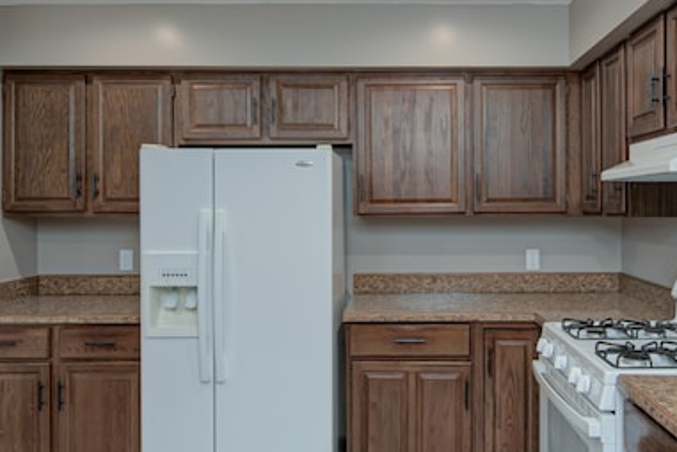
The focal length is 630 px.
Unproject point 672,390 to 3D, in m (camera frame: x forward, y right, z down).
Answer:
(1.59, 0.87, 0.43)

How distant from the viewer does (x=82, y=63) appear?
339 centimetres

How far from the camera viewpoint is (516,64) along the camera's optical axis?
125 inches

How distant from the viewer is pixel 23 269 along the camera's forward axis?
3.77 metres

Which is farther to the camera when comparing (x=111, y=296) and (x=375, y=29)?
(x=111, y=296)

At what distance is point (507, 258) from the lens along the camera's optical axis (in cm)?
362

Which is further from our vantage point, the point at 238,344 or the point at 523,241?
the point at 523,241

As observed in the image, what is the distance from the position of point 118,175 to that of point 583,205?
244cm

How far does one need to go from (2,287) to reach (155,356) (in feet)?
3.91

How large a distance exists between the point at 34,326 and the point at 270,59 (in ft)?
5.64

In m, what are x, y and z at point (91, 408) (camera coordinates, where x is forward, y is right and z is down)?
(3.15, -1.16, 0.86)

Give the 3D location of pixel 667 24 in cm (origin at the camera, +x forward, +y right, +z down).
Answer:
(221, 120, -74)

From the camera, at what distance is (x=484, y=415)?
2.96 meters

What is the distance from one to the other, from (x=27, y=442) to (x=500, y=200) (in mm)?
2591

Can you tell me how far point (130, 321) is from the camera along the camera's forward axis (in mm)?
3095

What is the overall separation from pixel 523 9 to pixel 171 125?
1928 millimetres

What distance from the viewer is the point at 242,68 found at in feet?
11.0

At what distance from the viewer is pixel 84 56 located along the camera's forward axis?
133 inches

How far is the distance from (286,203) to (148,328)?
32.4 inches

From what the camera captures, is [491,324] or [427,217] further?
[427,217]

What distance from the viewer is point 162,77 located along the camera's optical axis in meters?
3.42
